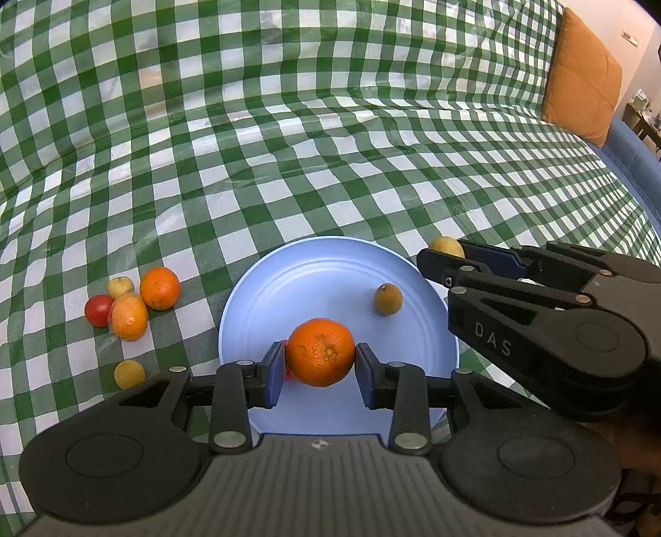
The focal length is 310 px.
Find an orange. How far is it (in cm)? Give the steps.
Position in the image: (320, 351)
Edge pixels: (320, 317), (320, 387)
Span in the image = 387 - 317 = 70 px
True span ≈ 3.4 cm
Depth = focal length · true span / span in the image = 310 · 3.4 / 70 = 15.1 cm
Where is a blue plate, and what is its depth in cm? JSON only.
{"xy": [330, 272], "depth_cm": 28.7}
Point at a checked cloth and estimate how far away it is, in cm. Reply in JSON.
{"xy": [330, 165], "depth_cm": 37.0}
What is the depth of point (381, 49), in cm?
42.6
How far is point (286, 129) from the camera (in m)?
0.390
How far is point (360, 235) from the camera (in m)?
0.320
